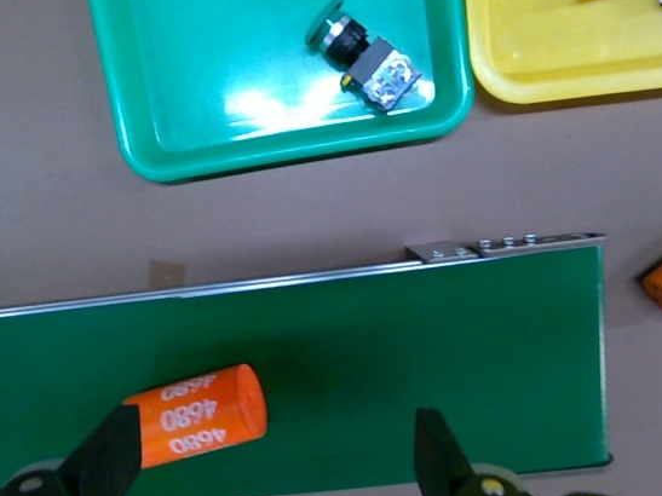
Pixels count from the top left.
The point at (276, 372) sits 12.1 in from the camera.
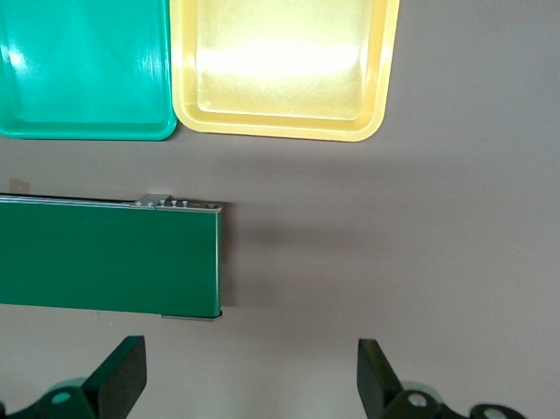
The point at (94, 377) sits 4.5 in from the camera.
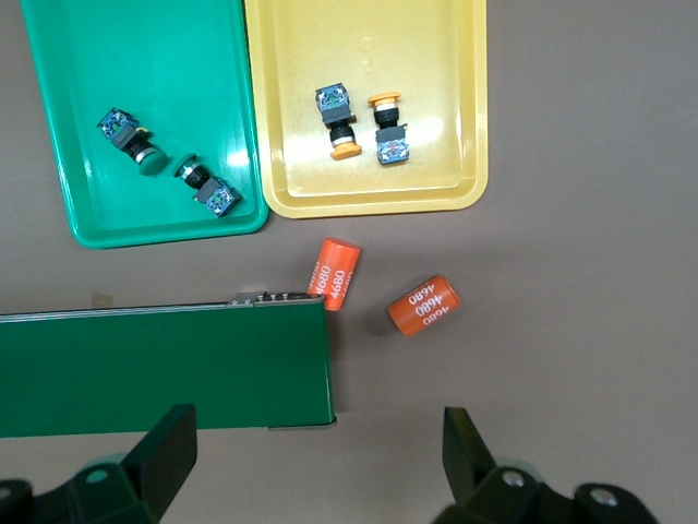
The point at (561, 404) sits 22.0 in from the camera.
